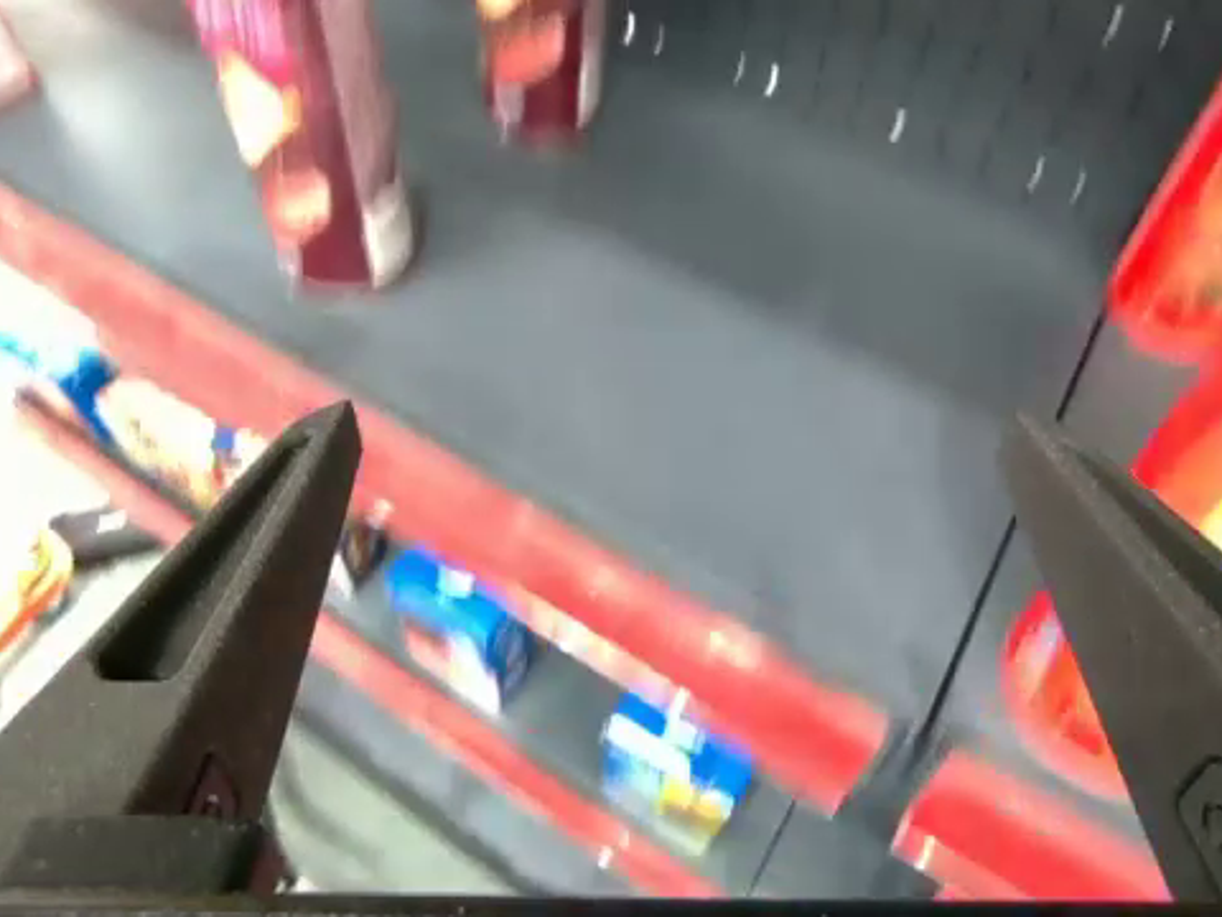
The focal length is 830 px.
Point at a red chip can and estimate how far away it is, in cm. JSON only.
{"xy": [309, 103], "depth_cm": 31.1}
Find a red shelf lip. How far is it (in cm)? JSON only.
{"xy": [813, 729], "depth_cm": 28.6}
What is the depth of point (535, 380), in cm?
36.7
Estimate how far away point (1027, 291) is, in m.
0.422
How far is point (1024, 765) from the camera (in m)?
0.266
